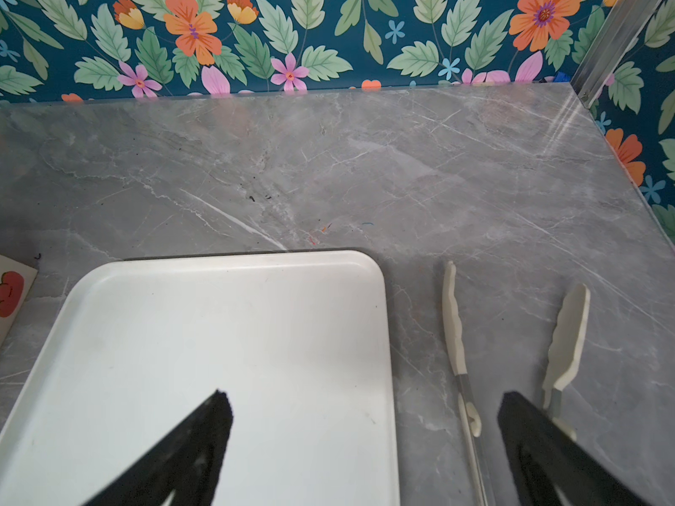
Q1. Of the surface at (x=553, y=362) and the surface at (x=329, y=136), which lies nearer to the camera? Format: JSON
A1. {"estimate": "surface at (x=553, y=362)"}

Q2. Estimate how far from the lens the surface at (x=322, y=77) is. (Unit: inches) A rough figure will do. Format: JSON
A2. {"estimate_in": 18}

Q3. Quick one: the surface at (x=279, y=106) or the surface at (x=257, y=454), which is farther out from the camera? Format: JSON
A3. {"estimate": "surface at (x=279, y=106)"}

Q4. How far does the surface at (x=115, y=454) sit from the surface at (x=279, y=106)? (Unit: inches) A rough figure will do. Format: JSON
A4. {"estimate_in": 16}

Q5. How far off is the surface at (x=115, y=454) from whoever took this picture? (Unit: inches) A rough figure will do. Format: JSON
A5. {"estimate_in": 10}

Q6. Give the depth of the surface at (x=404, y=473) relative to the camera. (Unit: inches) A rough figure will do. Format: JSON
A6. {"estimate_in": 8}

